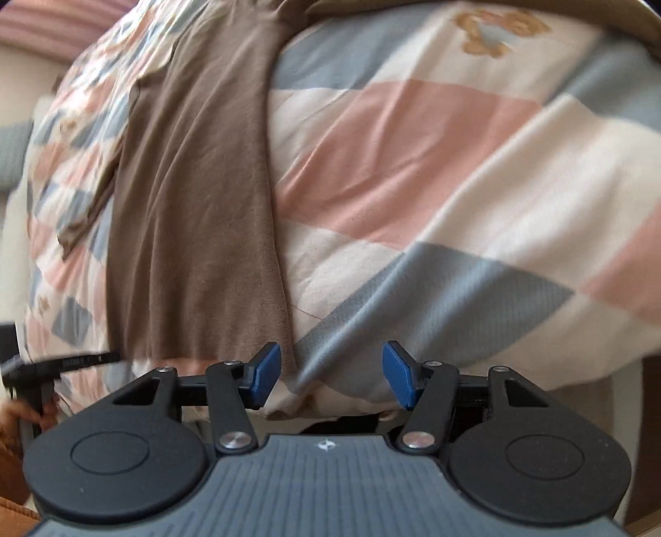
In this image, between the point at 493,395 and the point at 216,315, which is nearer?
the point at 493,395

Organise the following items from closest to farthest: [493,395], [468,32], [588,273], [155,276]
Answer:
[493,395] → [588,273] → [468,32] → [155,276]

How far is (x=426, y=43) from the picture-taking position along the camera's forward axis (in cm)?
18.7

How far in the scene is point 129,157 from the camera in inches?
16.93

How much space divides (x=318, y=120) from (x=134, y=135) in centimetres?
40.0

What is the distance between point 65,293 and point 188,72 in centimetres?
55.4

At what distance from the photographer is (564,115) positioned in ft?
0.46

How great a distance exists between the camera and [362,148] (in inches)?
8.61

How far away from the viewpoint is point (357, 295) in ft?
0.69

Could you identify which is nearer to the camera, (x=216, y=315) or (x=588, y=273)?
(x=588, y=273)

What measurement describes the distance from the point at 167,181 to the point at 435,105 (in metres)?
0.29

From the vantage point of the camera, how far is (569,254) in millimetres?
147

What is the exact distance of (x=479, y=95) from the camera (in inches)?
6.83

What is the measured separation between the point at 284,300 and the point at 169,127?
0.34m

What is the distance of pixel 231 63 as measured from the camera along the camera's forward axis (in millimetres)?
293

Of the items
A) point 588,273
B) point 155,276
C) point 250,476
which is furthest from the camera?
point 155,276

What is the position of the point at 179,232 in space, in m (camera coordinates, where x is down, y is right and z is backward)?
(-0.053, -0.162, -0.310)

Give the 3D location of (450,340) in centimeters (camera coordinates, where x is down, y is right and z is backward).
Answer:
(3.8, 7.9, -18.4)

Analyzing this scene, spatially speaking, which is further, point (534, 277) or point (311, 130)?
point (311, 130)

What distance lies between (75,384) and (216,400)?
2.870 ft

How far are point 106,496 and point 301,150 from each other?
0.822ft

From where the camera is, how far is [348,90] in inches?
8.88

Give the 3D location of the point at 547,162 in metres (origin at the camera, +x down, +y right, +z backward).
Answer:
(-0.074, 0.139, -0.149)
